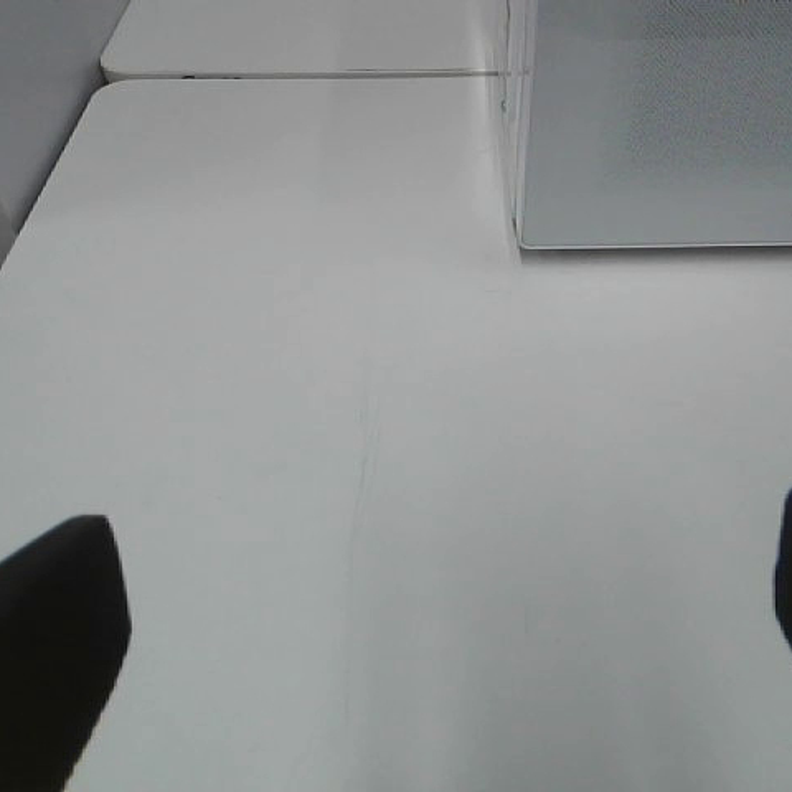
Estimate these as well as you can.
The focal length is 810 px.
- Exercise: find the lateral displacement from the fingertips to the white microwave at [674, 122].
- 5.2 inches right.
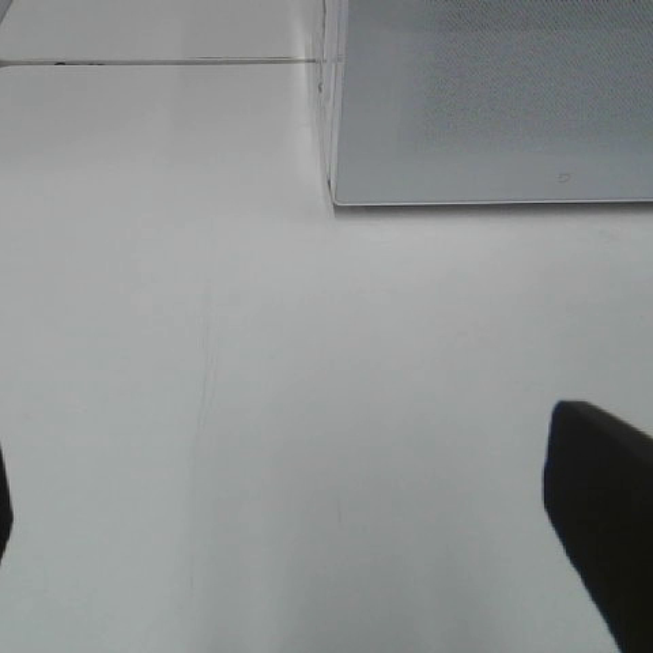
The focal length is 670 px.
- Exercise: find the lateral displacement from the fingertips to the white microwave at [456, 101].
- 5.1 inches right.
